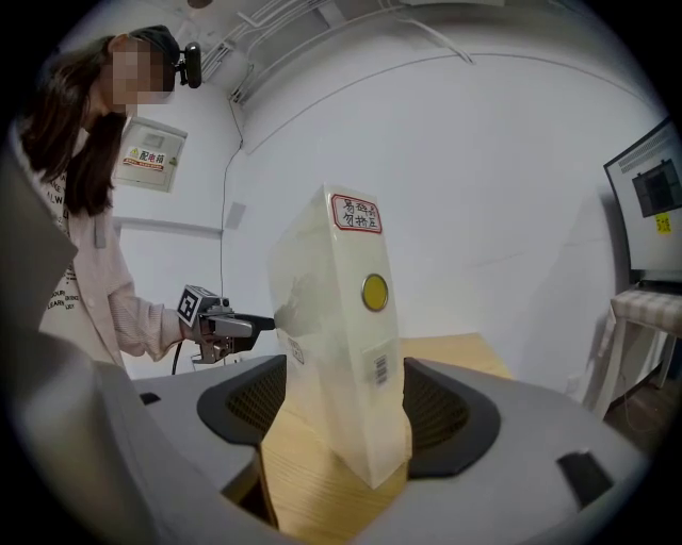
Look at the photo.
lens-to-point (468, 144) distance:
420 millimetres
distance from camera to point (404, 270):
577 millimetres
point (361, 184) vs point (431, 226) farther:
Point (361, 184)
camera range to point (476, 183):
429 millimetres
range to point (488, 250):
433 millimetres
